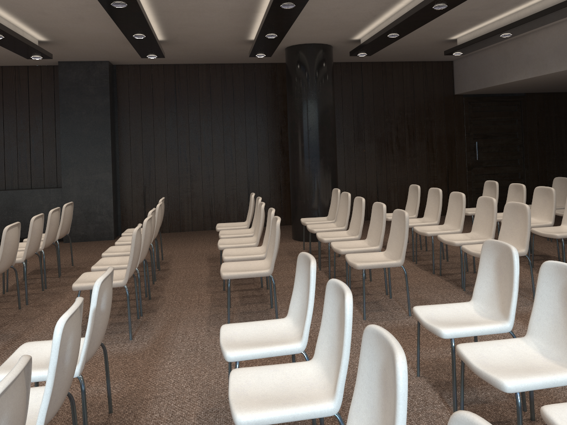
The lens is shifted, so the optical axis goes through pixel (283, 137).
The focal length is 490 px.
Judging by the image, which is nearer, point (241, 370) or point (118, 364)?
point (241, 370)

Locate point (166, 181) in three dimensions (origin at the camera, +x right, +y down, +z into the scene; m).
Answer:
(-2.17, 0.82, 9.05)

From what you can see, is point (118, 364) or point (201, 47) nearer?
point (118, 364)

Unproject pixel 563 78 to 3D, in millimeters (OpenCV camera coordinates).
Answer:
(4564, -957, 7898)

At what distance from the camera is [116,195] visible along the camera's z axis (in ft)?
28.9

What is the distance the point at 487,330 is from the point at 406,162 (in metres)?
7.16

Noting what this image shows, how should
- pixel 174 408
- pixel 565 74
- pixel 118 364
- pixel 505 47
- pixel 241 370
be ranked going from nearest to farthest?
pixel 241 370 < pixel 174 408 < pixel 118 364 < pixel 565 74 < pixel 505 47

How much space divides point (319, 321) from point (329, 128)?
4.00 metres

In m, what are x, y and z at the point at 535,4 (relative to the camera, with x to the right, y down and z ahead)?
(3.06, -1.62, 5.90)

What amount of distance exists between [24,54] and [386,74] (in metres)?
6.41

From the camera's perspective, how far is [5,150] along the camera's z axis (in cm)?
865

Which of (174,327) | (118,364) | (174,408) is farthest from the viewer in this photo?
(174,327)

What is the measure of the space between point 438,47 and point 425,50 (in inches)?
9.7

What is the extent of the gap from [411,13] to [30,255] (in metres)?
4.87

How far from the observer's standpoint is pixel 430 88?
9876 mm

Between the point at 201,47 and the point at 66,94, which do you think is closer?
the point at 201,47

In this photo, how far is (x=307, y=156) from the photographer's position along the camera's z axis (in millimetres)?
7703

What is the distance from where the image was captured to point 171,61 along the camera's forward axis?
8.81 m

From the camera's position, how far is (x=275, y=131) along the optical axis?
9.38 metres

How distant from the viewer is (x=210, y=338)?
394cm

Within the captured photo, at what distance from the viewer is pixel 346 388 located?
10.0 ft

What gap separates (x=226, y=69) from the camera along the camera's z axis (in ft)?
30.4

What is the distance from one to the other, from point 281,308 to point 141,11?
3.19 m
